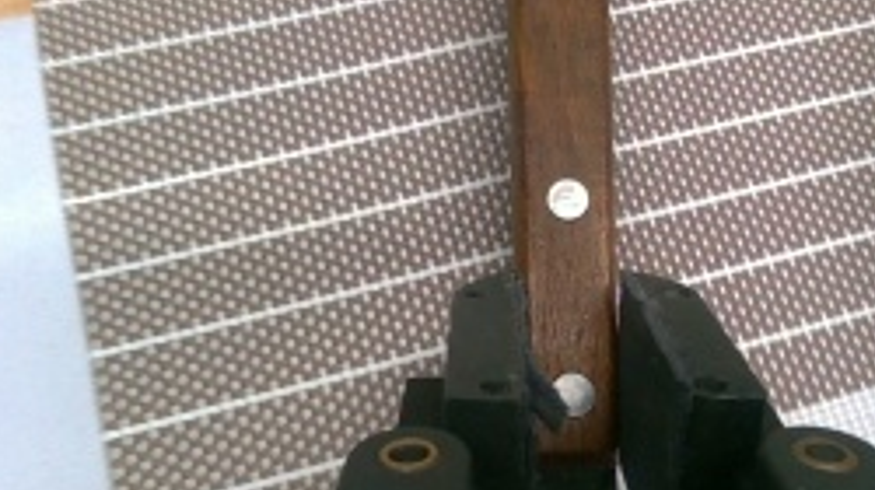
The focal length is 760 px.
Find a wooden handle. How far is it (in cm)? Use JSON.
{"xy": [558, 267], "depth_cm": 9.9}
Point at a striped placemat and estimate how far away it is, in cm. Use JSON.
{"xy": [866, 166], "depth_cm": 13.3}
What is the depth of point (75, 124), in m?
0.126
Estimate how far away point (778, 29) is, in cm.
13.9
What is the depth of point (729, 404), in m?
0.076
